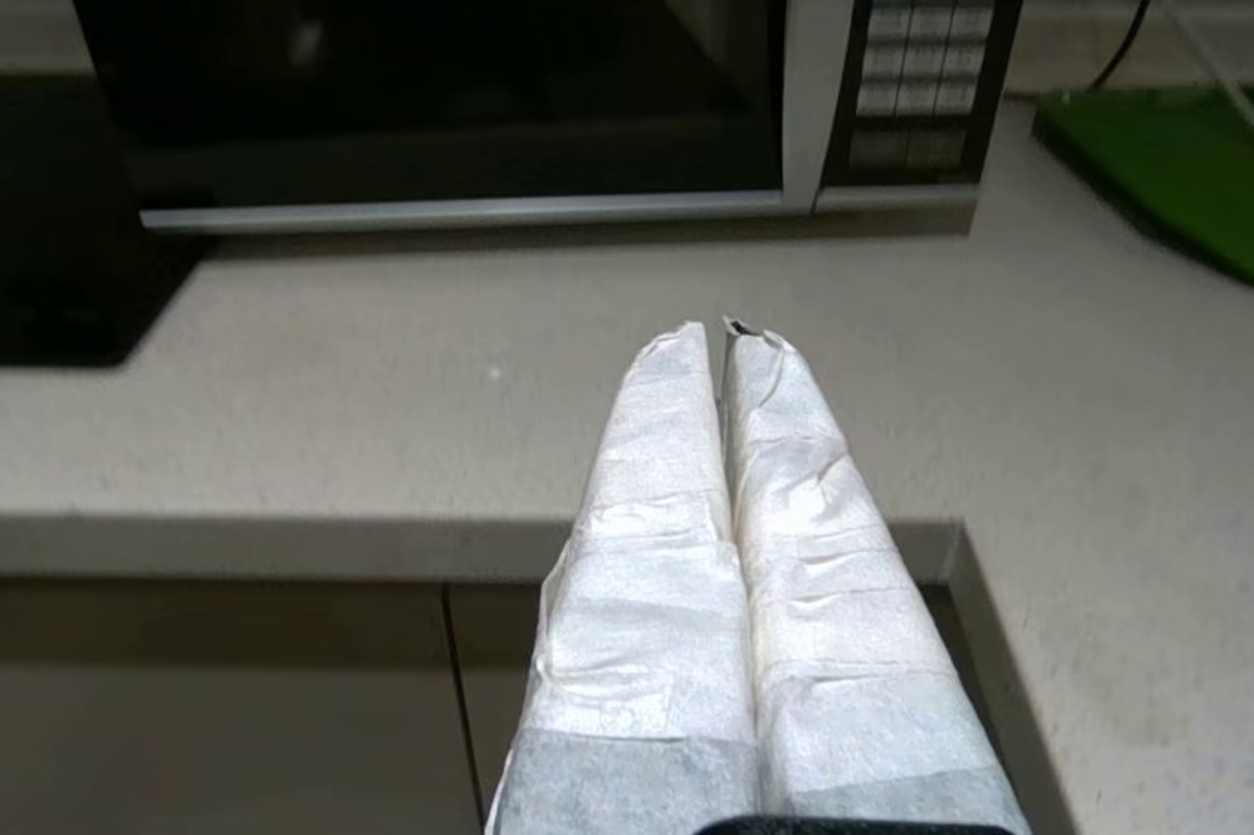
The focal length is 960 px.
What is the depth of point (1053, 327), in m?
0.522
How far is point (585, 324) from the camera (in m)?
0.520
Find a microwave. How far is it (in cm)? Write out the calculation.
Location: (409, 48)
Opposite edges: (90, 52), (1008, 52)
Size in the image = 1008 - 90 = 918 px
True size ≈ 48.6 cm
Depth = focal length * true size / size in the image = 960 * 48.6 / 918 = 50.8 cm
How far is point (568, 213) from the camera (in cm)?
56.1
